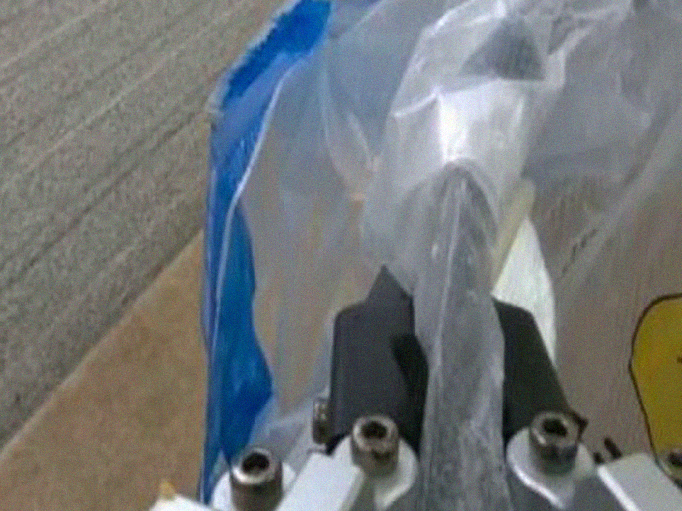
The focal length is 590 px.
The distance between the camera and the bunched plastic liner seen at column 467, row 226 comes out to 4.5 inches.
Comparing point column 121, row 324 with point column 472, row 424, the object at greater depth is point column 121, row 324.
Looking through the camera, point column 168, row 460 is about 19.9 inches away.
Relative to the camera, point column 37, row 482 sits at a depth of 18.7 inches.
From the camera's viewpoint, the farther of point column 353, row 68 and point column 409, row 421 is point column 353, row 68.
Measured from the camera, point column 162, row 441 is 20.2 inches away.
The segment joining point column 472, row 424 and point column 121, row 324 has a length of 20.3 inches.
